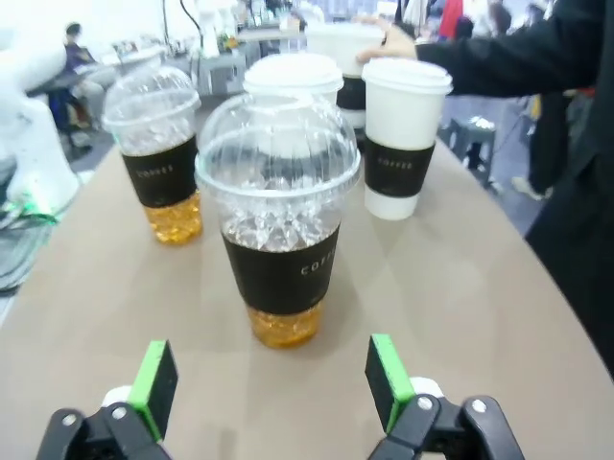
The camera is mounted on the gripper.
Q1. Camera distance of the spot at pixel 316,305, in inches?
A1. Roughly 9.2 inches from the viewpoint.

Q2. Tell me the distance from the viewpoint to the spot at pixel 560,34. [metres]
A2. It's 0.322 metres away.

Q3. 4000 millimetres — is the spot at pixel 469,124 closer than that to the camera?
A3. Yes

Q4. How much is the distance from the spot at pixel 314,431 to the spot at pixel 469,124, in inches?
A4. Best guess: 87.9 inches.

